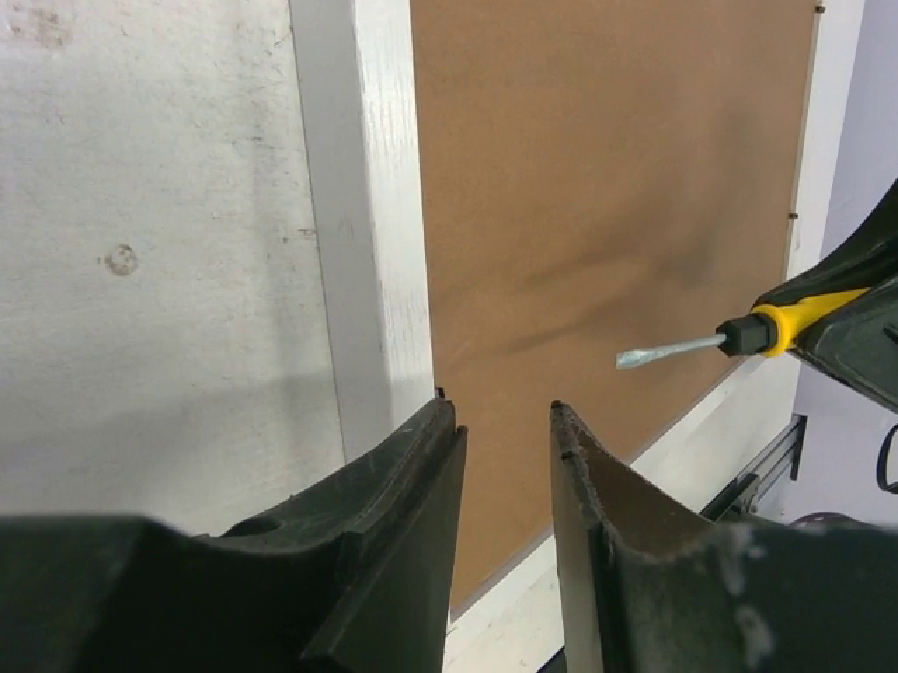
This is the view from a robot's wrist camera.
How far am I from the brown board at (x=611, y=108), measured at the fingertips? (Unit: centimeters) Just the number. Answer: 15.3
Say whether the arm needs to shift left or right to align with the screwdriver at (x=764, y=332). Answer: right
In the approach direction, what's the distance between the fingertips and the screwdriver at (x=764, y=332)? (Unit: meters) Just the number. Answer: 0.057
